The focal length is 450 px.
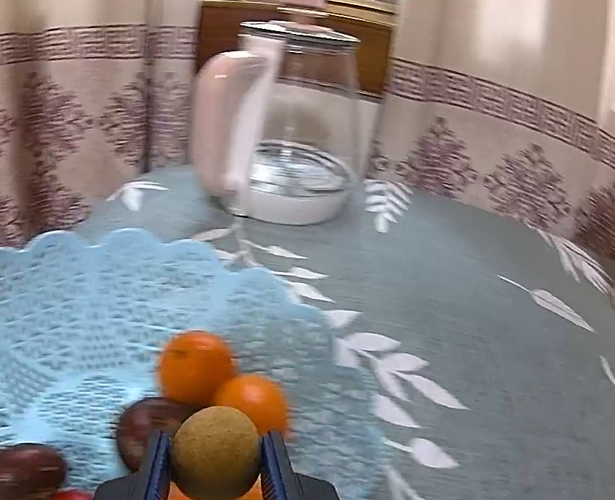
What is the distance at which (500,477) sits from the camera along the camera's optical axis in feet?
0.710

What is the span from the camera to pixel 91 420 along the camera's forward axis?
0.602 feet

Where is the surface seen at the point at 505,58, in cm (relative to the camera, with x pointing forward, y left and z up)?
(54.9, -29.0, 27.8)

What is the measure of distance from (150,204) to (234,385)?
0.265m

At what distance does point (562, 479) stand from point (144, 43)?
2.091 feet

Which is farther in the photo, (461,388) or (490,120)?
(490,120)

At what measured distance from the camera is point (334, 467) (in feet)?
0.563

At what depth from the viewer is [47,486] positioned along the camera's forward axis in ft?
0.408

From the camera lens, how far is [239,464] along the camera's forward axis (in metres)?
0.103

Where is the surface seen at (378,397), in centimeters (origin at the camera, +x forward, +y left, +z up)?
(25.2, -4.4, -8.5)

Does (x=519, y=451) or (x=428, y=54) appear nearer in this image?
(x=519, y=451)

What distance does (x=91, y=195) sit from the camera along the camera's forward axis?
0.607 metres

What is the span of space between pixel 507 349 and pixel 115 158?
1.781 ft

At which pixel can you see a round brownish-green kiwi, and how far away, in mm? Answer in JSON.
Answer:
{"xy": [215, 454], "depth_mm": 101}

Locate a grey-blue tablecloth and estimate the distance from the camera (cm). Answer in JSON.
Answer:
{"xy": [506, 366], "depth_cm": 30.5}

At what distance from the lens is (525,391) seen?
0.936ft

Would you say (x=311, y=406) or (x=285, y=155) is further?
(x=285, y=155)

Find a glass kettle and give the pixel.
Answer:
(300, 127)

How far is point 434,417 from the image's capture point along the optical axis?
0.247 metres

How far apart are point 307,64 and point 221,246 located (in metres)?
0.186
